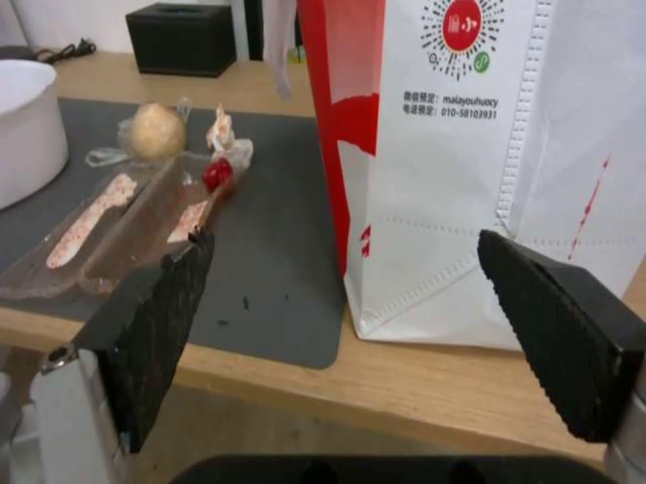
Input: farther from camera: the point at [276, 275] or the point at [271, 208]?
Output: The point at [271, 208].
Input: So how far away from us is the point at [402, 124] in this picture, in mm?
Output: 223 millimetres.
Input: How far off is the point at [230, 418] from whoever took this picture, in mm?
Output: 1045 millimetres.
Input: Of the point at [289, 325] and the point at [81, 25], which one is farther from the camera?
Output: The point at [81, 25].
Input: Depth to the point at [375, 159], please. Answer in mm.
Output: 237 millimetres.
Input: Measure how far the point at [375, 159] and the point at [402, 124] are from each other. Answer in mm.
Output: 27 millimetres.
